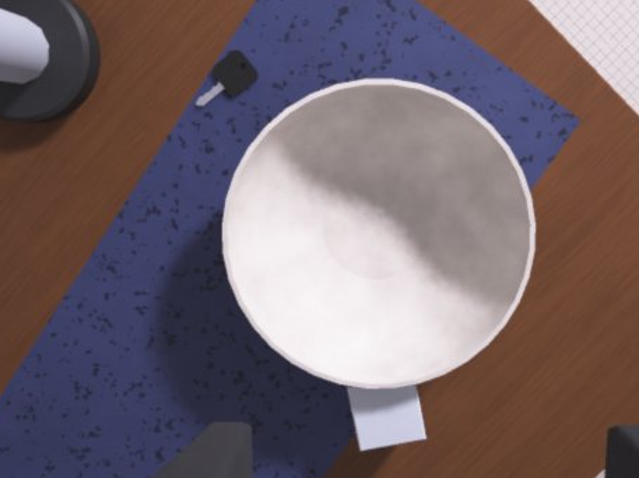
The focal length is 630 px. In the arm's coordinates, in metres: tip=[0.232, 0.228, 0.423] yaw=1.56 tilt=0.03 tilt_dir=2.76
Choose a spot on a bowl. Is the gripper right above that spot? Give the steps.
Bowl: at (378, 234)
Going straight down, the gripper lands at: (378, 214)
Gap right in the image: about 0.000 m
Gap up in the image: about -0.013 m
Image right, in the arm's axes = (cos(yaw), sin(yaw)) = (cos(1.56), sin(1.56)) = (0.011, 1.000)
Image up, in the arm's axes = (-sin(yaw), cos(yaw)) = (-1.000, 0.011)
Move = gap right * image right + gap up * image up = 0.000 * (0.011, 1.000) + (-0.013) * (-1.000, 0.011) = (0.013, 0.000) m
Target = tip + move = (0.232, 0.228) + (0.013, 0.000) = (0.245, 0.228) m
Length of the move = sqrt(0.013^2 + 0.000^2) = 0.013 m
Lined up (within 0.02 m)? 0.013 < 0.02, so yes
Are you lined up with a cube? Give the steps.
Cube: at (386, 415)
Going straight down, the gripper lands at: (378, 214)
Gap right in the image: about 0.005 m
Gap up in the image: about -0.125 m
Image right, in the arm's axes = (cos(yaw), sin(yaw)) = (cos(1.56), sin(1.56)) = (0.011, 1.000)
Image up, in the arm's axes = (-sin(yaw), cos(yaw)) = (-1.000, 0.011)
Move = gap right * image right + gap up * image up = 0.005 * (0.011, 1.000) + (-0.125) * (-1.000, 0.011) = (0.125, 0.004) m
Target = tip + move = (0.232, 0.228) + (0.125, 0.004) = (0.357, 0.232) m
Length of the move = sqrt(0.125^2 + 0.004^2) = 0.125 m
Lined up (within 0.02 m)? 0.125 >= 0.02, so no
